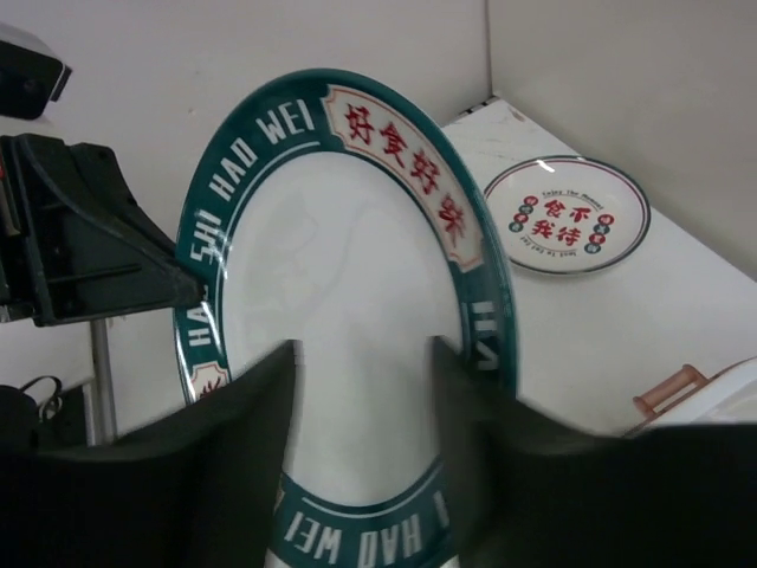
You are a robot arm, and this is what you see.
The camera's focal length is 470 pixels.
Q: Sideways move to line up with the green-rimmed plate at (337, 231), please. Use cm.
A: Relative to the jaws, the side-to-side position of the green-rimmed plate at (337, 231) is 1.2 cm to the left.
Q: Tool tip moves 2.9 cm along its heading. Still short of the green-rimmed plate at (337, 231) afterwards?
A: Yes.
